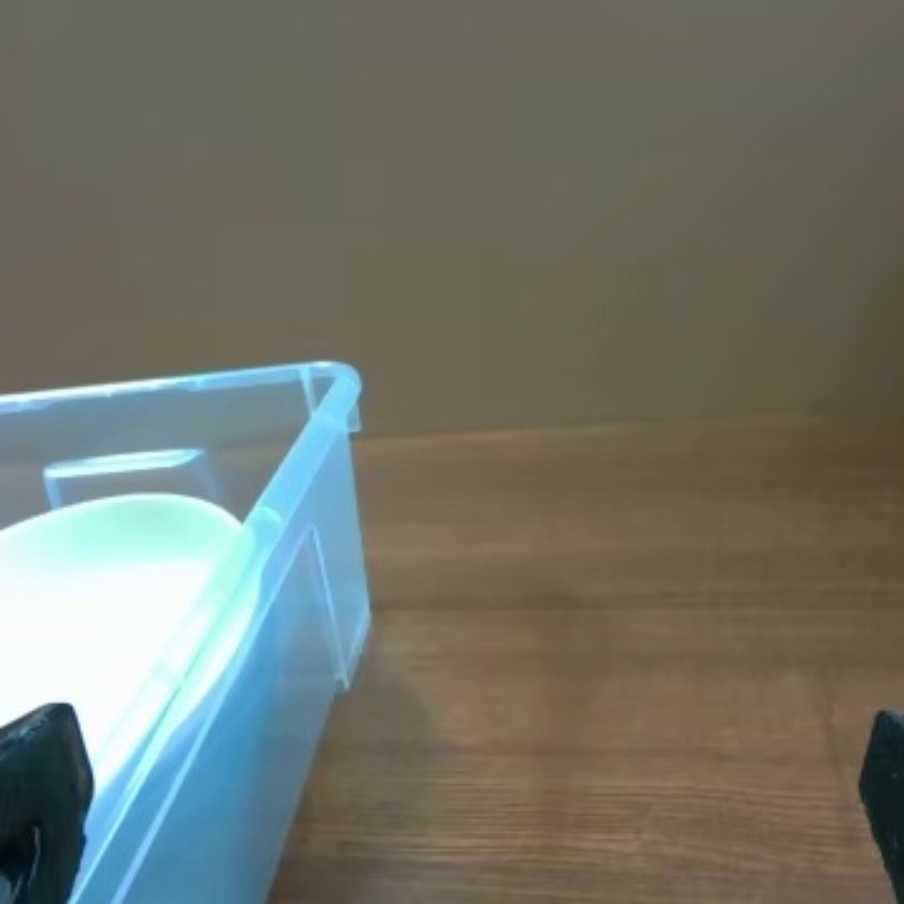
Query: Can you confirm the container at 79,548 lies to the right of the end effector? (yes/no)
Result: no
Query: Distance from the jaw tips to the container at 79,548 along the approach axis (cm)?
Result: 26.4
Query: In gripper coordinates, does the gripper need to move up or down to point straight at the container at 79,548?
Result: down
